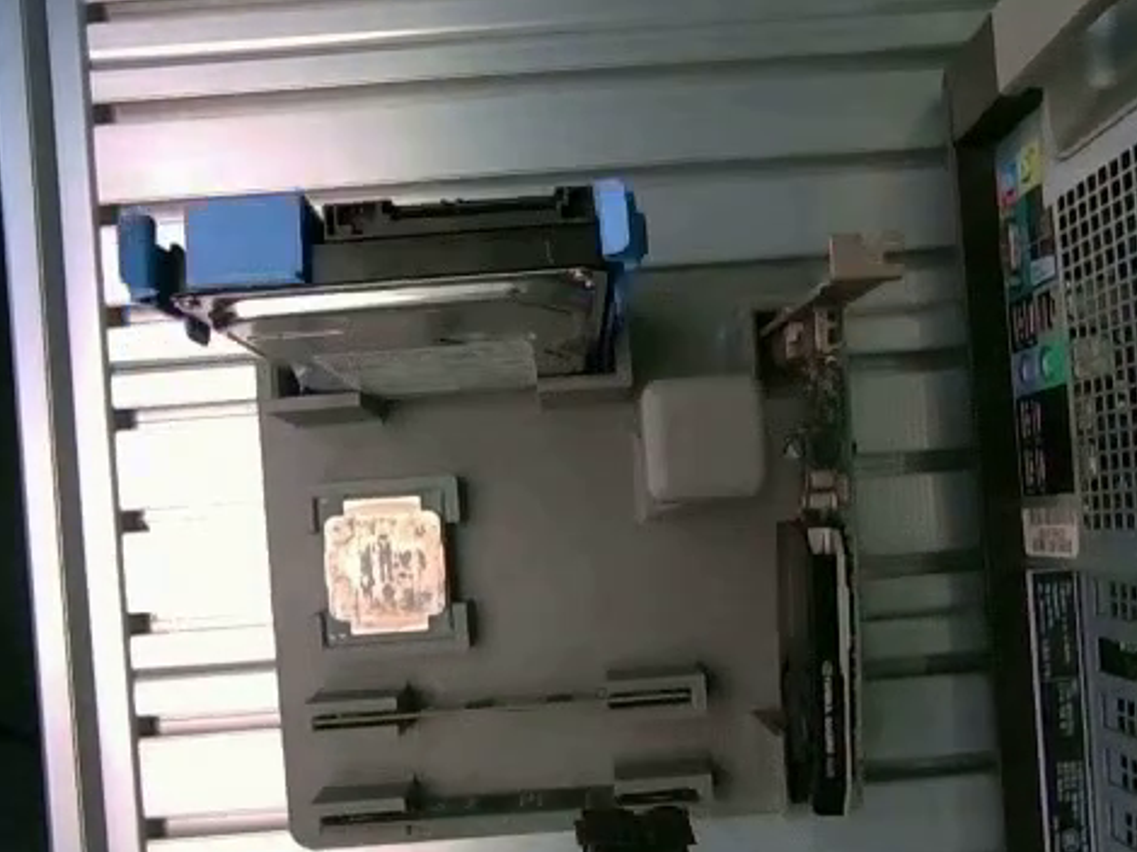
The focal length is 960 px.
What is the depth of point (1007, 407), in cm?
35.4
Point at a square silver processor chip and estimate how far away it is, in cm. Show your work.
Location: (388, 586)
Edges: (382, 497), (388, 632)
Size in the image = √((388 − 382)² + (632 − 497)²) = 135 px
Real size ≈ 4.9 cm
Distance = focal length × real size / size in the image = 960 × 4.9 / 135 = 34.8 cm
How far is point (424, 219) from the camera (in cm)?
21.4
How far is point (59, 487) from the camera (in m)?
0.368
